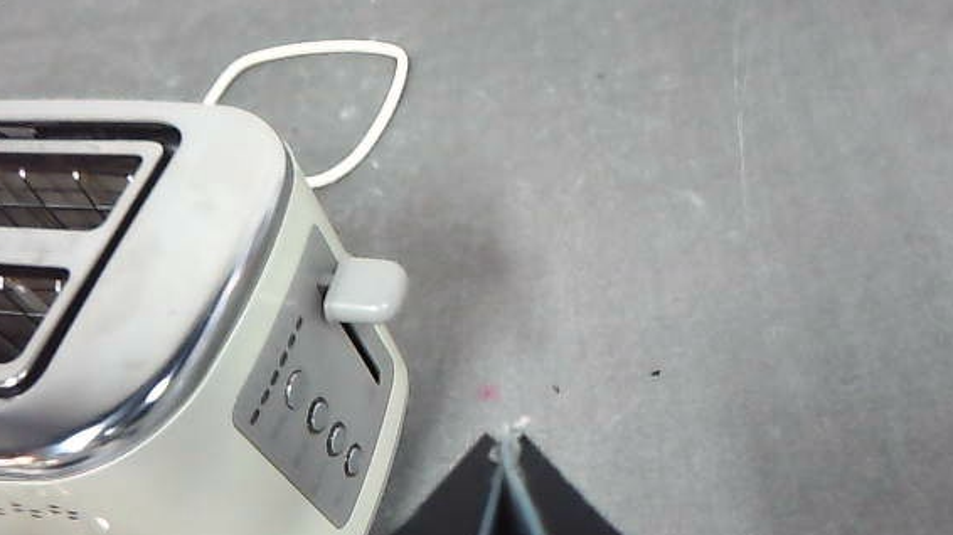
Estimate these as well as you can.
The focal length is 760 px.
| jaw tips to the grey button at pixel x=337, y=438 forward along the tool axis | 14.9 centimetres |
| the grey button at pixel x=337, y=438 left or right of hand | left |
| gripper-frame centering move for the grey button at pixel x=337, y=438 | left: 7.1 centimetres and down: 8.9 centimetres |
